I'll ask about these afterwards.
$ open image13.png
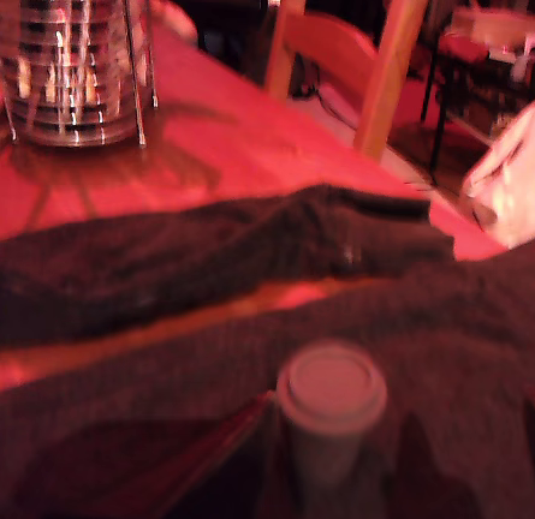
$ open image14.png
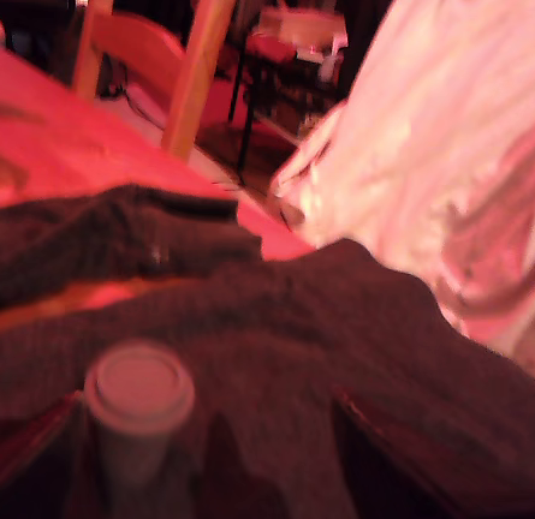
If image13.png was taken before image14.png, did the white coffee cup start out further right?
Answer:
yes
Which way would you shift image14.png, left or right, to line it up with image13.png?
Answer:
right
